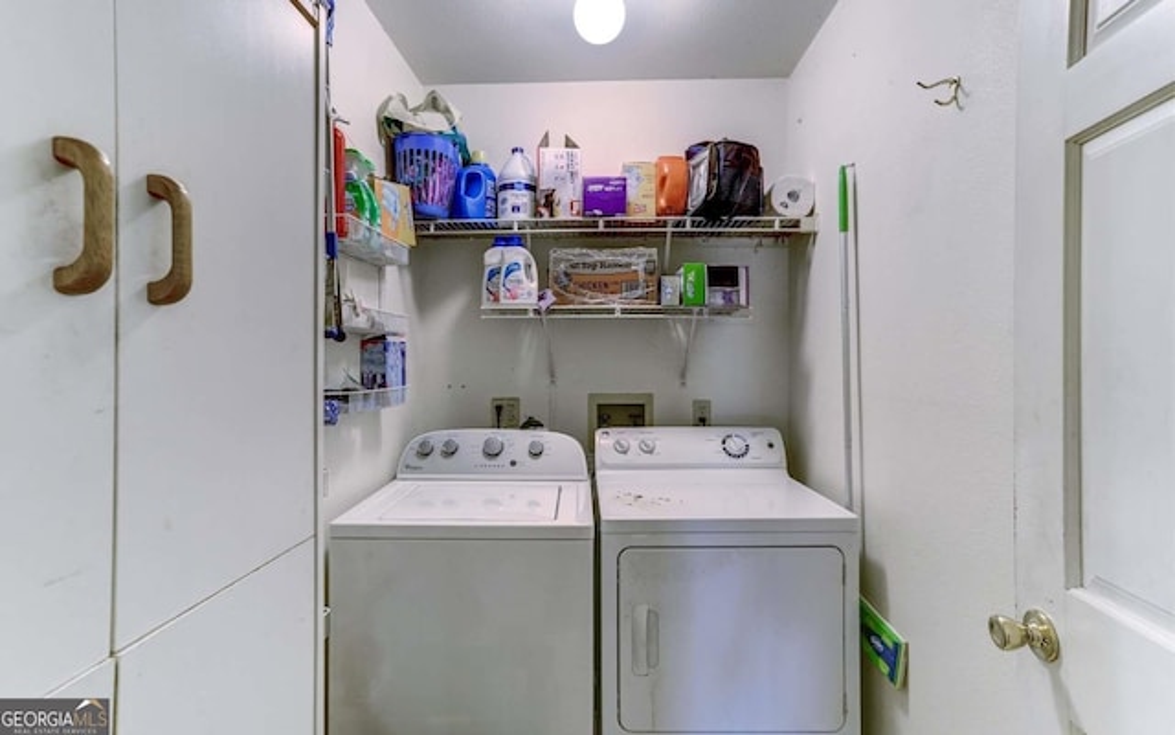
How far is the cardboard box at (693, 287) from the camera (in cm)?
184.3
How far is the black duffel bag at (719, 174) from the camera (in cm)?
179.3
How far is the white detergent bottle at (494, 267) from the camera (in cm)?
184.2
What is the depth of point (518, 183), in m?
1.871
